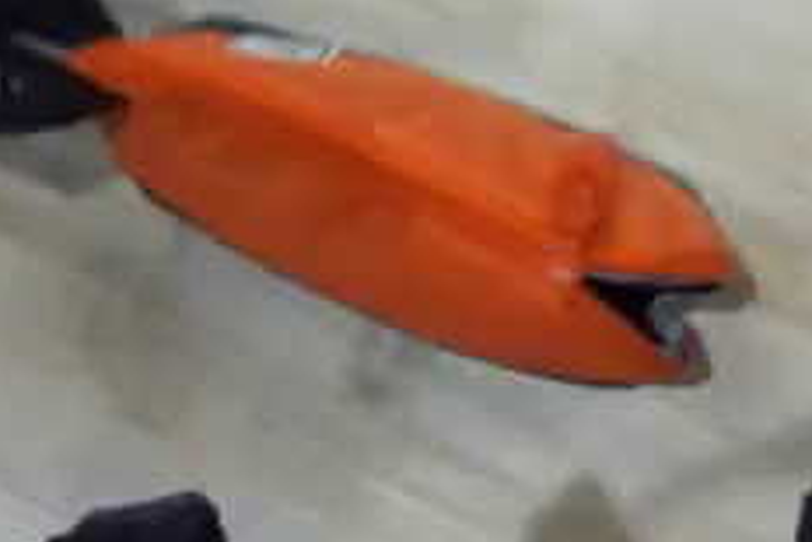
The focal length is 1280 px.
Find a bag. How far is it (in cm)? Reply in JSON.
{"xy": [383, 176], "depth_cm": 38.9}
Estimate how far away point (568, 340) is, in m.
0.398
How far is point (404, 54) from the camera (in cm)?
48.5
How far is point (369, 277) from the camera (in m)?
0.418
